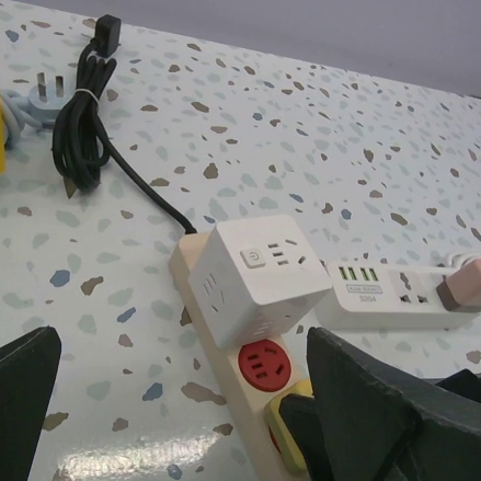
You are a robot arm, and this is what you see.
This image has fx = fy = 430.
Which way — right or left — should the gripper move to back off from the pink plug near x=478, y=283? left
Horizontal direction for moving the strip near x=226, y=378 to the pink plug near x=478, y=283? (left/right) right
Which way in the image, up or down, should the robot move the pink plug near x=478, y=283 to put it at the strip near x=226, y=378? down
